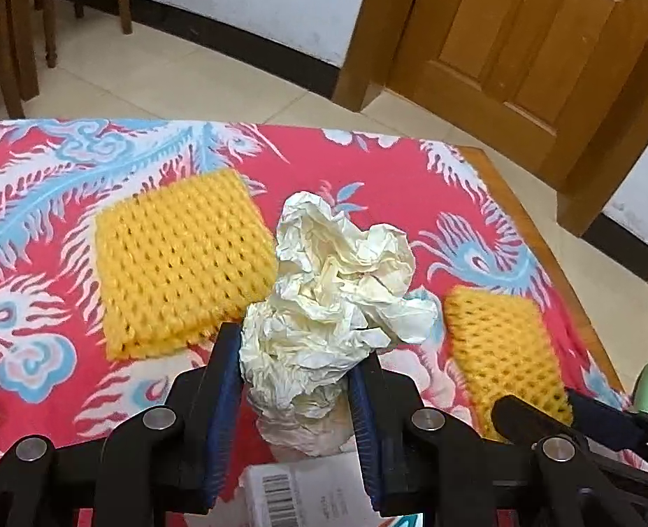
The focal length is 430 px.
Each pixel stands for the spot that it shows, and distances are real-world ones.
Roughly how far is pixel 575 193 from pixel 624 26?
1.947 feet

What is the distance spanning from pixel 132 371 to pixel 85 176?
5.04 inches

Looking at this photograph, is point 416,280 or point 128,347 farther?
point 416,280

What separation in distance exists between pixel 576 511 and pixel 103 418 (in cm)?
16.3

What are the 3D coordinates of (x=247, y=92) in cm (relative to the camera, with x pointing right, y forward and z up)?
(-25.0, 133.7, 56.6)

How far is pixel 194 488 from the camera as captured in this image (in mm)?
64

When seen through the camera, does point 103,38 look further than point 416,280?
Yes

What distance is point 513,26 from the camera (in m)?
1.18

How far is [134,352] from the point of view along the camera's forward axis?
0.17 metres

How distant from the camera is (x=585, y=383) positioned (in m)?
0.22

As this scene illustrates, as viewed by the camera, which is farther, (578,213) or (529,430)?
(578,213)

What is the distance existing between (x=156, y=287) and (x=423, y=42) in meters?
1.51

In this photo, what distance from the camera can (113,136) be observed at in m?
0.25

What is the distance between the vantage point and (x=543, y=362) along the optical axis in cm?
20.0

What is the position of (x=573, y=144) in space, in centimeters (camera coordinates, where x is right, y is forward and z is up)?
(89.5, 130.9, 39.9)

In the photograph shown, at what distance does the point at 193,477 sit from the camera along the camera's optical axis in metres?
0.07

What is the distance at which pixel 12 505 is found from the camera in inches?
1.86

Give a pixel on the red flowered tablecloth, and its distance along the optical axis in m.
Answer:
(29, 166), 0.216 m

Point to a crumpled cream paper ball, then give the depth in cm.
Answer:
(333,299), 11.3 cm
